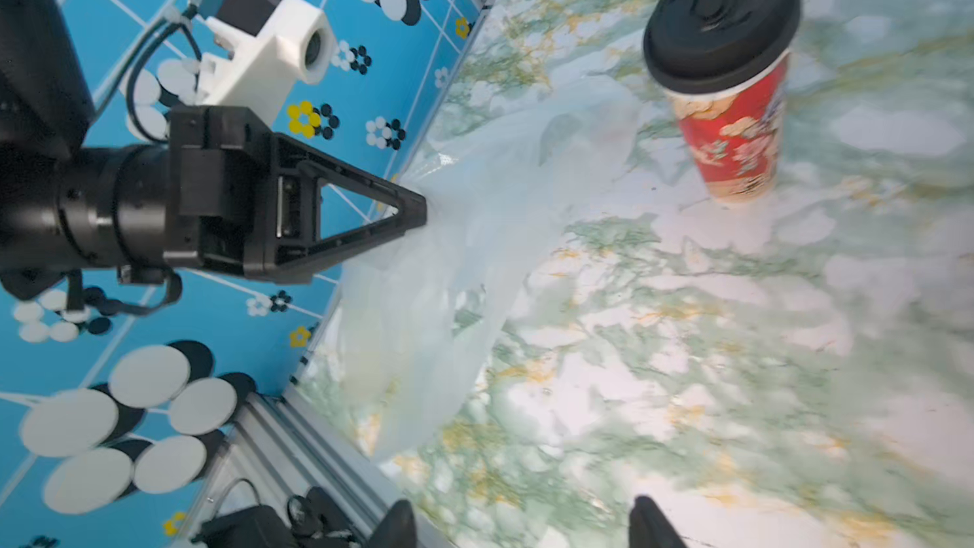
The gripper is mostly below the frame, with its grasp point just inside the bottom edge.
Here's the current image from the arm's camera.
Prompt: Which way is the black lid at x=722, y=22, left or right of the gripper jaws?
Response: right

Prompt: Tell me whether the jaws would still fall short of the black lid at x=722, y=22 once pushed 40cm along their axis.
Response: no

